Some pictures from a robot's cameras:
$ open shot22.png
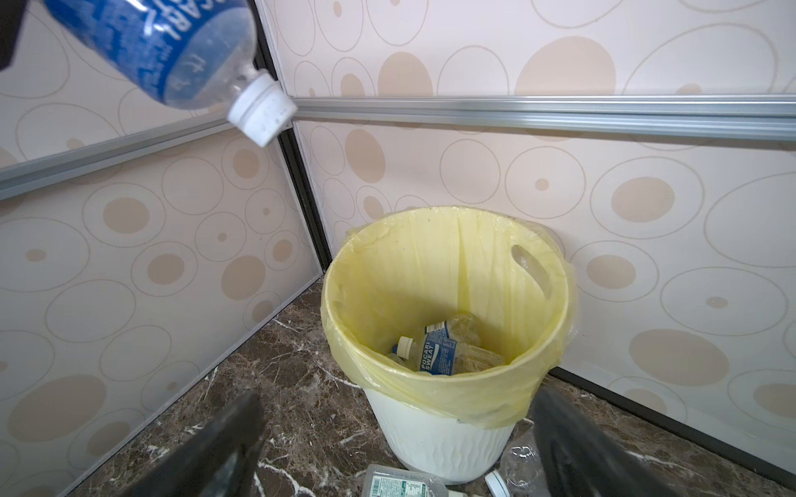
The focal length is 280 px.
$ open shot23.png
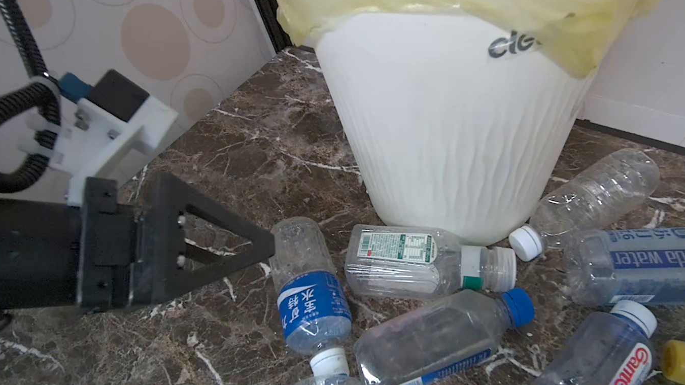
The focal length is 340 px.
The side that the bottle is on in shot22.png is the left.
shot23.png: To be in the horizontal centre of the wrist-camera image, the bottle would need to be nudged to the left.
